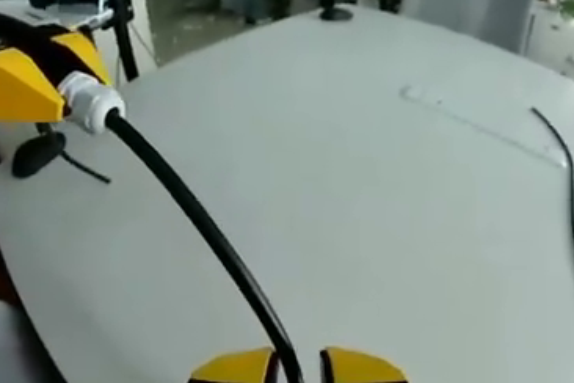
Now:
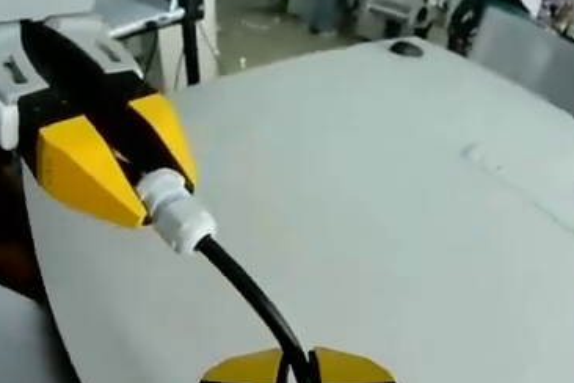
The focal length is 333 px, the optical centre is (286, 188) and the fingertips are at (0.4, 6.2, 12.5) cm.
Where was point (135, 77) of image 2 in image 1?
[57, 27]
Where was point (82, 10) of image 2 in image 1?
out of view
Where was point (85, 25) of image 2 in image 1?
[14, 3]
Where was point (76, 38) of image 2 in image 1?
[7, 11]
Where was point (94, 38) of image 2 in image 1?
[22, 9]
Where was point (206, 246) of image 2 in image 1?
[124, 133]
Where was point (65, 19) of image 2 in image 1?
out of view
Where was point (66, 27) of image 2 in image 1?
out of view
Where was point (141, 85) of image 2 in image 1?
[62, 30]
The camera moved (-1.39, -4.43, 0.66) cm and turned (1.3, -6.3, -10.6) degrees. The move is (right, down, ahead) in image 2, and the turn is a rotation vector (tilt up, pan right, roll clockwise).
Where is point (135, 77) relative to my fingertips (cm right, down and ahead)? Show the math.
Match in image 1: (57, 27)
Lens distortion: too large to triangulate
Depth by eye ≈ 13.7 cm
Right of the camera ≈ -7.0 cm
Down from the camera ≈ -5.2 cm
Offset = (right, down, depth) − fingertips = (-7.0, -5.2, 13.7) − (0.4, 6.2, 12.5) = (-7.4, -11.4, 1.2) cm
Would the fingertips close on that exact spot? no
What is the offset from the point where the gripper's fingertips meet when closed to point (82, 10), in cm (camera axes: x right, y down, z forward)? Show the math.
Match in image 1: out of view, so can't triangulate
Depth by eye ≈ 14.2 cm
Right of the camera ≈ -11.6 cm
Down from the camera ≈ -10.1 cm
Offset = (right, down, depth) − fingertips = (-11.6, -10.1, 14.2) − (0.4, 6.2, 12.5) = (-12.0, -16.3, 1.7) cm
Would the fingertips close on that exact spot? no
